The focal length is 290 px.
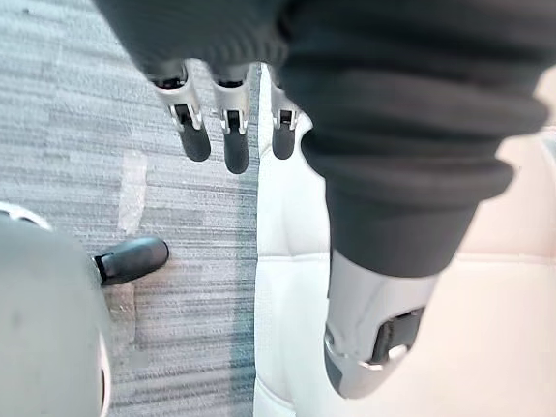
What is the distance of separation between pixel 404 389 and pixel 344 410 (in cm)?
6.1

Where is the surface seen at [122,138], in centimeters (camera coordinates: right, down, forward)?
(-31.6, -14.1, 60.3)

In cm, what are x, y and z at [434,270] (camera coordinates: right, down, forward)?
(3.4, 1.3, 6.3)

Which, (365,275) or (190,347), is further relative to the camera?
(190,347)

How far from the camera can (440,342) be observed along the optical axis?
0.854 feet

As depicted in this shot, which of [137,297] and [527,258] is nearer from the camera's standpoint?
[527,258]

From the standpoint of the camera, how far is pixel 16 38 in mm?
579

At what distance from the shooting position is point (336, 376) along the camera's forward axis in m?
0.09

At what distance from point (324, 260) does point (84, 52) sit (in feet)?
2.13

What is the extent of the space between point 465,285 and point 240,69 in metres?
0.29

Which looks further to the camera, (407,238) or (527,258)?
(527,258)

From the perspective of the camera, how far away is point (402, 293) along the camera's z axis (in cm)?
6.6

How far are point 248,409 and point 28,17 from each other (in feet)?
2.95

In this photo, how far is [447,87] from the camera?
4.5 cm

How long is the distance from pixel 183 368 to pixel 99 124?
1.665 ft

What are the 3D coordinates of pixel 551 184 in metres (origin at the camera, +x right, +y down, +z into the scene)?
(0.350, -0.031, 0.374)

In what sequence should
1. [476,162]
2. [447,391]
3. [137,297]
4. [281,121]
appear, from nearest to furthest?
[476,162] < [281,121] < [447,391] < [137,297]

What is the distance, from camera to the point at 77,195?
55.5cm

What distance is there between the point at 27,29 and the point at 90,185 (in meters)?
0.34

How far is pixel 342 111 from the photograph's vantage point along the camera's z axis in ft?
0.17

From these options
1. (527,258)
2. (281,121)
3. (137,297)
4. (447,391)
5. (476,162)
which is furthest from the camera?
(137,297)

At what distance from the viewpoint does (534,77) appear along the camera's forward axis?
4.6cm

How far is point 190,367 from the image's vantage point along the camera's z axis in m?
0.56
